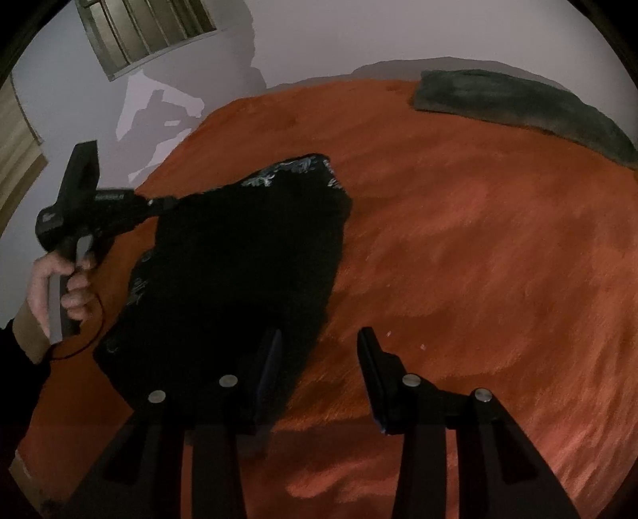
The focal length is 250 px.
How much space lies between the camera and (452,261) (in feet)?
0.59

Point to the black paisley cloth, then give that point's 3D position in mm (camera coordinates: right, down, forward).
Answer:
(239, 259), at (-65, -6, 196)

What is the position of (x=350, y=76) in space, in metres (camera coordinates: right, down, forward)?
(0.117, -0.690, 0.684)

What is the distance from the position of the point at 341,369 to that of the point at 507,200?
23.6 cm

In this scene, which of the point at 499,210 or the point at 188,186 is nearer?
the point at 499,210

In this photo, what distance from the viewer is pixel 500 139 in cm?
26.1

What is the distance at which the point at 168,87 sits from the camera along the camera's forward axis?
1.792 ft

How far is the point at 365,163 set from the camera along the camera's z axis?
11.51 inches

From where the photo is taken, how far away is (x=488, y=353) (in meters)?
0.13

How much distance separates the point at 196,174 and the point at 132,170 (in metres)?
0.36

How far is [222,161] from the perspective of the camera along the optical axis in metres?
0.46

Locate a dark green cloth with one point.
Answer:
(518,99)

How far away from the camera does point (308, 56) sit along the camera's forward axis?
2.144ft

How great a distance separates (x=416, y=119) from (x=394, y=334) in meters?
0.37

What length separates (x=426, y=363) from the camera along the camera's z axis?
14.4 cm

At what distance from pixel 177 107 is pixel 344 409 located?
0.94m

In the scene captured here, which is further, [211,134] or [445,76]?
[211,134]

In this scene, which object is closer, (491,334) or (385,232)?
(491,334)

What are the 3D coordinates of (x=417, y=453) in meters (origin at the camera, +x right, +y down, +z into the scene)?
(0.026, 0.048, 0.046)

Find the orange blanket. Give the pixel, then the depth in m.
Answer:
(459,247), 0.184 m
